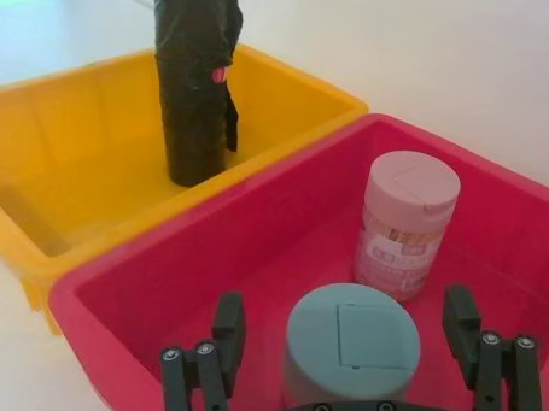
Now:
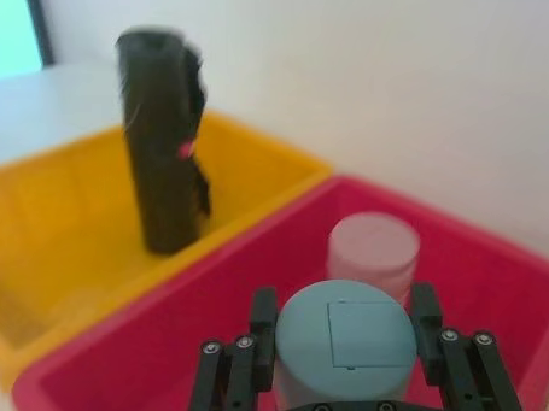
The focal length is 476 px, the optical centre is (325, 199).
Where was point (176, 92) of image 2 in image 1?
[216, 8]
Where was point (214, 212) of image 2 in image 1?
[239, 146]
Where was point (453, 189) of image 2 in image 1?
[486, 140]
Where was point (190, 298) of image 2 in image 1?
[222, 223]
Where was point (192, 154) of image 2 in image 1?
[224, 82]
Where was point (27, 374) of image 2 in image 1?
[62, 282]
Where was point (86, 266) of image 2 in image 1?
[110, 192]
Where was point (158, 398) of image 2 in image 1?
[185, 322]
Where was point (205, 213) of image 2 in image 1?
[230, 147]
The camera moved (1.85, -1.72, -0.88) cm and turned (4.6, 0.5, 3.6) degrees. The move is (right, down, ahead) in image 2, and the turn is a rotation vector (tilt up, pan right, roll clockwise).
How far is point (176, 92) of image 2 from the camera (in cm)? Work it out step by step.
Same point in image 1: (216, 8)
Lens distortion: small
Corrected for the turn = (216, 8) rotated by (-4.6, -0.5, -3.6) degrees = (204, 58)
Disparity in y = 58 - 92 = -34 px
Pixels from centre = 58 - 199 = -141 px
Depth = (focal length * move down - pixels from centre * move ahead) / disparity = (476 * (-1.72) - (-141) * (-0.88)) / (-34) = (-818.72 - 124.08) / (-34) = -942.8 / (-34) = 27.7 cm
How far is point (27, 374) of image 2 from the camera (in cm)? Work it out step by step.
Same point in image 1: (62, 282)
Lens distortion: small
Corrected for the turn = (62, 282) rotated by (-4.6, -0.5, -3.6) degrees = (59, 340)
Disparity in y = 340 - 374 = -34 px
Pixels from centre = 340 - 199 = 141 px
Depth = (focal length * move down - pixels from centre * move ahead) / disparity = (476 * (-1.72) - 141 * (-0.88)) / (-34) = (-818.72 - (-124.08)) / (-34) = -694.64 / (-34) = 20.4 cm
